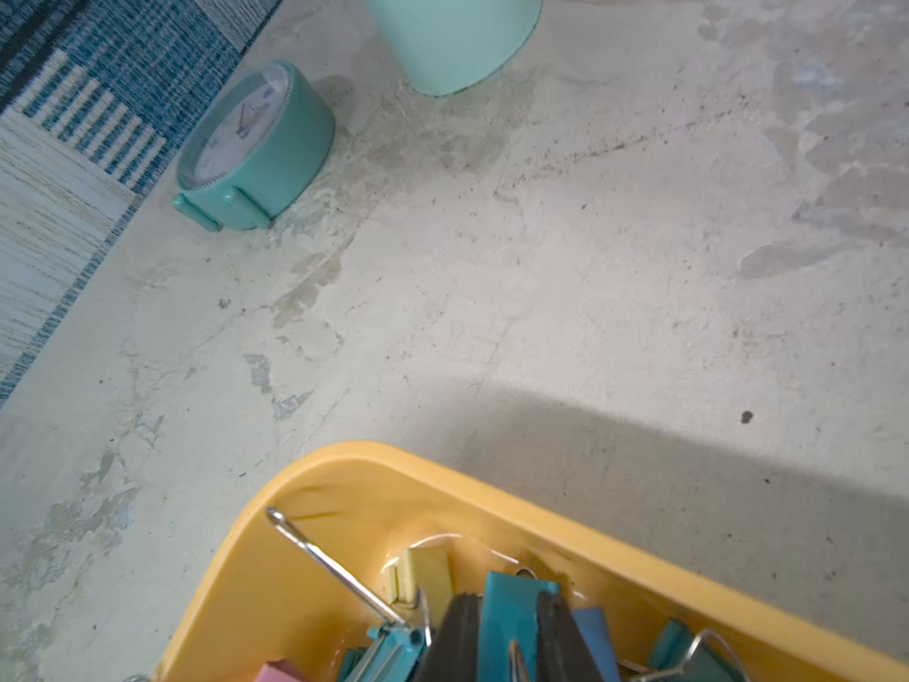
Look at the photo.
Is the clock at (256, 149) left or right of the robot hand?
left
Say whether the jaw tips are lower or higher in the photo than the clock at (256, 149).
lower
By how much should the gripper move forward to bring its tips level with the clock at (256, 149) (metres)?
roughly 0.270m
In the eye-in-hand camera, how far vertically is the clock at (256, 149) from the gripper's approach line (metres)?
up by 0.081m
